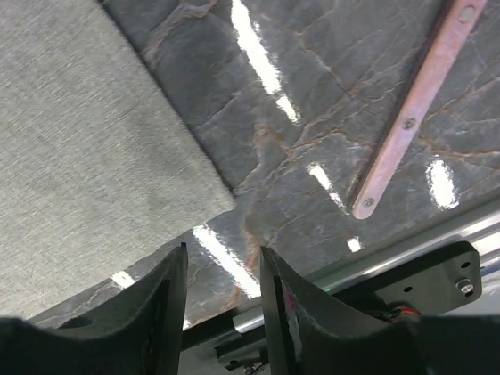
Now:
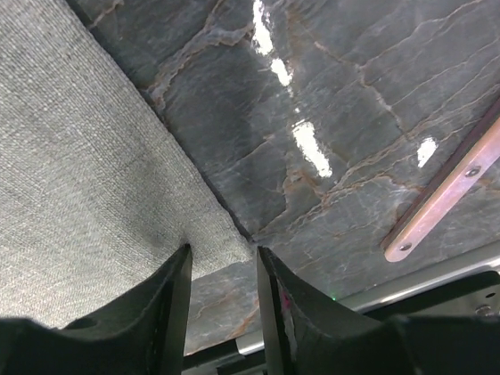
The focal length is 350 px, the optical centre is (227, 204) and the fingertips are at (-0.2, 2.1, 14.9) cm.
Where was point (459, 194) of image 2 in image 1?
[403, 147]
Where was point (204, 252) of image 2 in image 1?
[193, 204]
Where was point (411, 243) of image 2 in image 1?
[373, 198]
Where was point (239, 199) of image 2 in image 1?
[218, 151]
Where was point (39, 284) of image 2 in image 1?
[57, 232]
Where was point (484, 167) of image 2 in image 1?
[417, 119]
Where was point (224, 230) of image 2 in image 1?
[208, 177]
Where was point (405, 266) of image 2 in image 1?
[376, 230]
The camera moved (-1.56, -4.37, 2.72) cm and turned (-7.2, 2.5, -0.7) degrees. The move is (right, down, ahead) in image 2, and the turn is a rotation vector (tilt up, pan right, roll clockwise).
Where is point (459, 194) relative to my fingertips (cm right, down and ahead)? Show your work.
Same point in image 1: (403, 147)
Lens distortion: small
With the camera's turn undone = (403, 147) rotated by (7.2, -2.5, 0.7) degrees = (390, 104)
Parallax in y = 104 - 194 = -90 px
Pixels from centre = 104 - 204 = -100 px
Depth = (focal length · move down - pixels from centre · move ahead) / parallax = (350 · (-4.37) - (-100) · 2.72) / (-90) = (-1529.5 - (-272)) / (-90) = -1257.5 / (-90) = 14.0 cm
Right of the camera = (x - centre x) · depth / focal length = (459 - 227) · 14.0 / 350 = 9.3 cm
Down from the camera = (y - centre y) · depth / focal length = (194 - 204) · 14.0 / 350 = -0.4 cm
Offset = (right, down, depth) - fingertips = (9.3, -0.4, 14.0) - (-0.2, 2.1, 14.9) = (9.5, -2.5, -0.9) cm
If I closed now, would that point be between the fingertips? no
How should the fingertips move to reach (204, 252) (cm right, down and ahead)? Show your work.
Same point in image 1: (193, 204)
Lens distortion: small
With the camera's turn undone = (193, 204) rotated by (7.2, -2.5, 0.7) degrees = (177, 159)
Parallax in y = 159 - 252 = -93 px
Pixels from centre = 159 - 204 = -45 px
Depth = (focal length · move down - pixels from centre · move ahead) / parallax = (350 · (-4.37) - (-45) · 2.72) / (-93) = (-1529.5 - (-122.4)) / (-93) = -1407.1 / (-93) = 15.1 cm
Right of the camera = (x - centre x) · depth / focal length = (204 - 227) · 15.1 / 350 = -1.0 cm
Down from the camera = (y - centre y) · depth / focal length = (252 - 204) · 15.1 / 350 = 2.1 cm
Offset = (right, down, depth) - fingertips = (-1.0, 2.1, 15.1) - (-0.2, 2.1, 14.9) = (-0.8, 0.0, 0.2) cm
If I closed now, would that point be between the fingertips? yes
